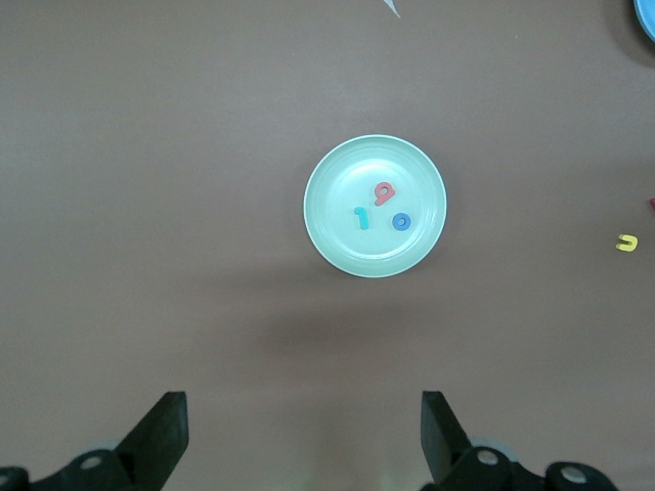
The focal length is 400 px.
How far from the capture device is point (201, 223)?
1.889 feet

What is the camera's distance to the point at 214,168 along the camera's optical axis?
56.2cm

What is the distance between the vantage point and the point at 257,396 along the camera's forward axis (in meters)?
0.625

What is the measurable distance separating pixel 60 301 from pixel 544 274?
732 mm

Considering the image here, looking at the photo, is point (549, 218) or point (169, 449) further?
point (549, 218)

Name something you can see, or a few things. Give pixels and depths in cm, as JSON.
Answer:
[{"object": "green plate", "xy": [343, 247], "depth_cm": 57.2}]

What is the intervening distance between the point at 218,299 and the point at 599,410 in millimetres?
629

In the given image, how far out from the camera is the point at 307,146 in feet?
1.828

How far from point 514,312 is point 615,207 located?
0.210m

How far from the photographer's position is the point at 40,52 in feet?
1.747

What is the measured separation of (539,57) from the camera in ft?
1.758

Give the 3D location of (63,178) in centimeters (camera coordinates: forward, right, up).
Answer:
(56.3, -38.2, 10.3)

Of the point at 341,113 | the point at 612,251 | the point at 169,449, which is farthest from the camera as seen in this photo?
the point at 612,251

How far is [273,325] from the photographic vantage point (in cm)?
60.4

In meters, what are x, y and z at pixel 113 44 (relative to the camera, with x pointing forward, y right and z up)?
(0.531, -0.294, 0.278)

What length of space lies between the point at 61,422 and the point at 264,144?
551mm

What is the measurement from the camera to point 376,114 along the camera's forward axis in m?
0.549

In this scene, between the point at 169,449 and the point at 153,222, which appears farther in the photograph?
the point at 153,222
